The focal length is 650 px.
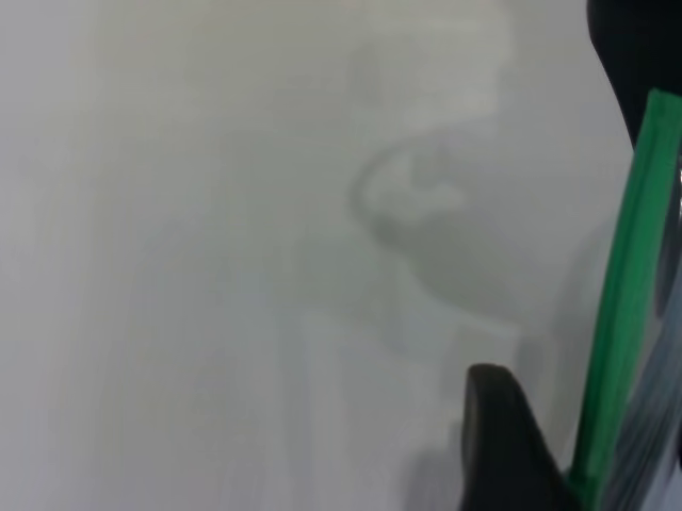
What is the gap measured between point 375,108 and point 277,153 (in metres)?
0.047

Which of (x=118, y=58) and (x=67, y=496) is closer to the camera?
(x=67, y=496)

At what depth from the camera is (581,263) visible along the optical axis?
243 millimetres

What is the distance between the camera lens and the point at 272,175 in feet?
0.917

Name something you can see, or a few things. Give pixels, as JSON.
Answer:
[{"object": "green strip", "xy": [623, 299]}]

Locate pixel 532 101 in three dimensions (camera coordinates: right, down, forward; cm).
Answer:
(7.5, -6.6, 26.7)

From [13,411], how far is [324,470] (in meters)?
0.133

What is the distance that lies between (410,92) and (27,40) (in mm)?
196

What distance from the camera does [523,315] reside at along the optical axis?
0.239 m

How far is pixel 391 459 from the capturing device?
232 millimetres

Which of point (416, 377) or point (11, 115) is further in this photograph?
point (11, 115)

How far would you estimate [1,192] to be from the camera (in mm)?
304

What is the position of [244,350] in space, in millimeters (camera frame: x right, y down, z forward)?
(-41, 34, 255)

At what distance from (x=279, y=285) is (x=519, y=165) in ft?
0.350

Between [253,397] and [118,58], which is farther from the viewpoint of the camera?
[118,58]

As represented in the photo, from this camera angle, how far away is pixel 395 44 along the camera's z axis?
0.945 feet

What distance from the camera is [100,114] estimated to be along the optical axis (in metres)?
0.306

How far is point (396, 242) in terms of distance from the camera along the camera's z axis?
0.258 metres
